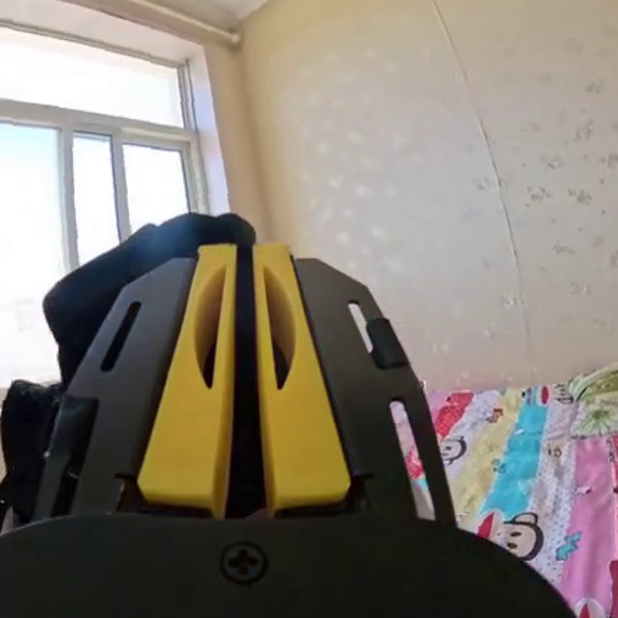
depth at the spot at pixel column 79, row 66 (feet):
7.2
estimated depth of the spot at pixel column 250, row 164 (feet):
9.3
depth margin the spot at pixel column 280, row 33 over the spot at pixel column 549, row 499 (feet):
4.8
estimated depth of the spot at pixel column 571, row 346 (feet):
5.8
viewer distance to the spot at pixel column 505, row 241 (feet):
6.2
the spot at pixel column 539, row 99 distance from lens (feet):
5.4
